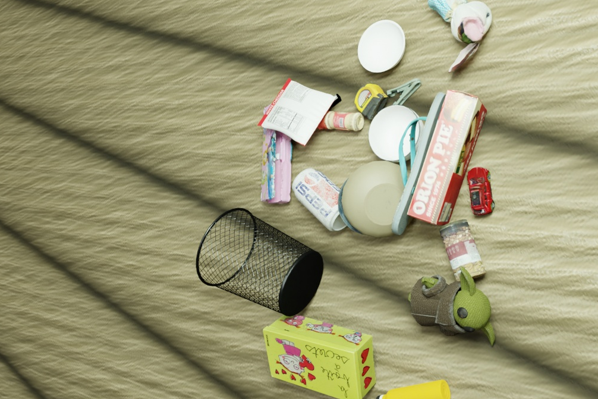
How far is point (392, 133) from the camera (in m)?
1.056
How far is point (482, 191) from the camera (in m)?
0.993
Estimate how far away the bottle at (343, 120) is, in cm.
117.8
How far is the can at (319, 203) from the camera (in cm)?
115.5
